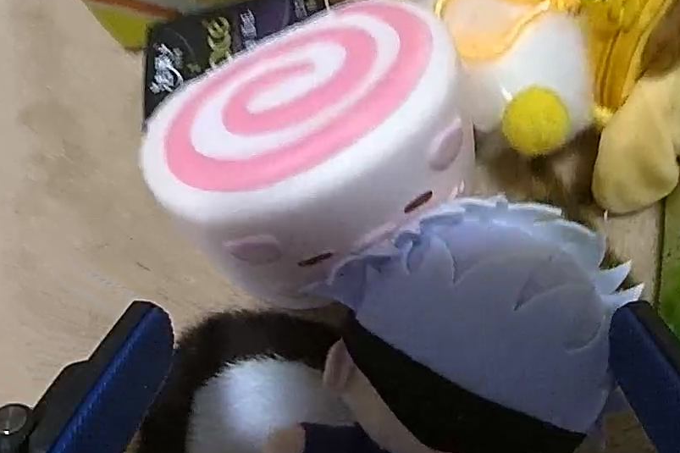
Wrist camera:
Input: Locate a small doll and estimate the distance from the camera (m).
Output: 441,392, 0.101m
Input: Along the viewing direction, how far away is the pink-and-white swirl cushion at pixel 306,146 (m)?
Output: About 0.103m from the camera.
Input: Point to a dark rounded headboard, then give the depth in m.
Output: I'd need a view that shows the dark rounded headboard, and this one doesn't.
